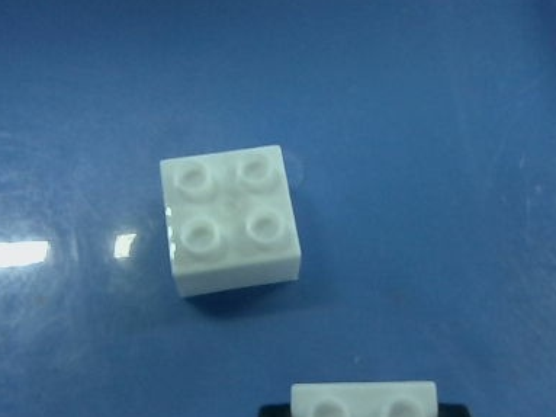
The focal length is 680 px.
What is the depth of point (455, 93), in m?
0.215
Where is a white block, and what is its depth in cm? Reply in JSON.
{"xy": [231, 228], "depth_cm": 16.8}
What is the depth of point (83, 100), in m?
0.203
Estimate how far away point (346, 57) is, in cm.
21.8
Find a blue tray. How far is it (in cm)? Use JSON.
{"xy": [479, 54], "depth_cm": 22.2}
